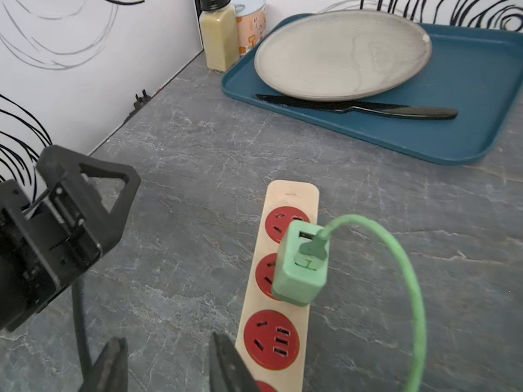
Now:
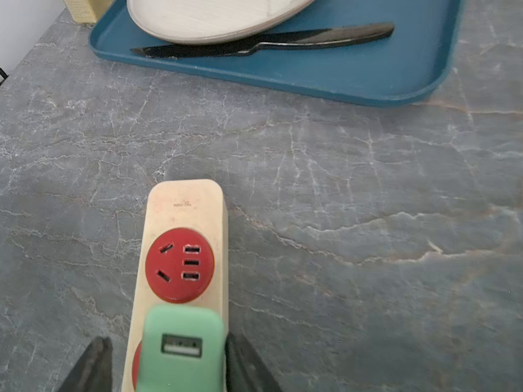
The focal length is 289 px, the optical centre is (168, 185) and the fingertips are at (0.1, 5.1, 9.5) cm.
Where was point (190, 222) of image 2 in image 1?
[296, 205]
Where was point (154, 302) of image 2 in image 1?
[271, 243]
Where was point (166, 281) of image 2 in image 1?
[279, 232]
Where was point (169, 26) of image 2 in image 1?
[284, 83]
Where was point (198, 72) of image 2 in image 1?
[302, 118]
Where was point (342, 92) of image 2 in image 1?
[410, 149]
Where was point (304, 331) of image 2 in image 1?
[363, 284]
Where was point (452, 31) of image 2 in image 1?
[501, 122]
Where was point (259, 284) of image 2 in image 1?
[335, 254]
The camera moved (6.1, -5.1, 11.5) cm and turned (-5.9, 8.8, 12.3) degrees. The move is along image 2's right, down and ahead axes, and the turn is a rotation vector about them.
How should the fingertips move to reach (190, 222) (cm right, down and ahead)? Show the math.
Match in image 1: (296, 205)
Lens distortion: small
With the camera's turn undone = (296, 205) rotated by (5.9, -8.8, -12.3) degrees = (245, 153)
Shift in y = 153 - 222 = -69 px
Pixels from centre = 153 - 185 = -32 px
Depth = (focal length · move down - pixels from centre · move ahead) / shift = (289 · (-5.1) - (-32) · 11.5) / (-69) = (-1473.9 - (-368)) / (-69) = -1105.9 / (-69) = 16.0 cm
Right of the camera = (x - centre x) · depth / focal length = (190 - 168) · 16.0 / 289 = 1.2 cm
Down from the camera = (y - centre y) · depth / focal length = (222 - 185) · 16.0 / 289 = 2.0 cm
From the fingertips = (right, down, depth) - fingertips = (1.2, 2.0, 16.0) - (0.1, 5.1, 9.5) = (1.1, -3.1, 6.5) cm
Between the fingers? no
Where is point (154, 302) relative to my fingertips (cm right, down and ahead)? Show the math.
Match in image 1: (271, 243)
Lens distortion: small
With the camera's turn undone = (271, 243) rotated by (5.9, -8.8, -12.3) degrees = (229, 194)
Shift in y = 194 - 302 = -108 px
Pixels from centre = 194 - 185 = 9 px
Depth = (focal length · move down - pixels from centre · move ahead) / shift = (289 · (-5.1) - 9 · 11.5) / (-108) = (-1473.9 - 103.5) / (-108) = -1577.4 / (-108) = 14.6 cm
Right of the camera ≈ -0.7 cm
Down from the camera ≈ 5.5 cm
From the fingertips = (right, down, depth) - fingertips = (-0.7, 5.5, 14.6) - (0.1, 5.1, 9.5) = (-0.8, 0.4, 5.1) cm
Between the fingers? no
